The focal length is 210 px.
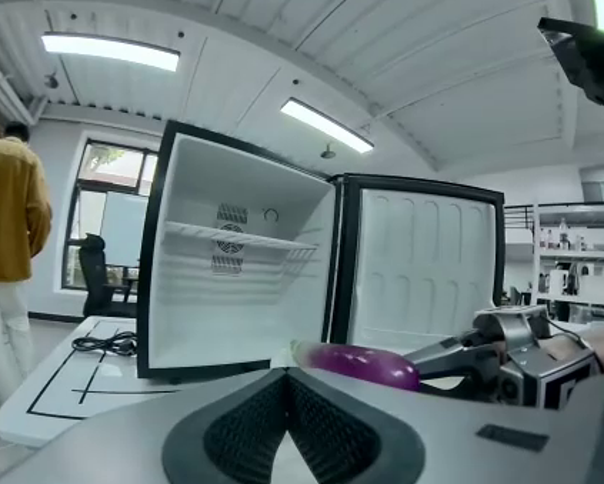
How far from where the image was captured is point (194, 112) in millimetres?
2439

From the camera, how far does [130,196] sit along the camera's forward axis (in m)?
2.32

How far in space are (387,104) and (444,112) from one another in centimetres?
66.6

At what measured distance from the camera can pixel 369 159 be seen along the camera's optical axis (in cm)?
336.5

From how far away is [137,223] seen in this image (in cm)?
235.6

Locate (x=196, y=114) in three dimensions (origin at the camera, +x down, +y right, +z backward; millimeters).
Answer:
(-1737, -1364, -2499)

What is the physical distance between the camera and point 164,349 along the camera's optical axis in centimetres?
33.4

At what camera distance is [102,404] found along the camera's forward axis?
197 millimetres

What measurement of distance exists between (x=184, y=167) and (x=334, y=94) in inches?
85.10

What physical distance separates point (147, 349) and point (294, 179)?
46.5 centimetres

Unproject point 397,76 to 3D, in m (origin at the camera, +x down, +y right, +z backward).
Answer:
(-1.602, 0.937, -1.770)

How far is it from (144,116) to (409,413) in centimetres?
372.4

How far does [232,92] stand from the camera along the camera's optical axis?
2124 mm

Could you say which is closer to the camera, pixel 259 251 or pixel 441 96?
pixel 259 251

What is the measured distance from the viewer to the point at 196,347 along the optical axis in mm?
383

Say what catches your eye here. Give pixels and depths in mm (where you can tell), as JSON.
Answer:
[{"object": "eggplant", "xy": [363, 364]}, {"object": "fridge", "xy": [237, 273], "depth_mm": 599}]

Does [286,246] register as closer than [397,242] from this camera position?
No

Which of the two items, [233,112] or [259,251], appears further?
[233,112]
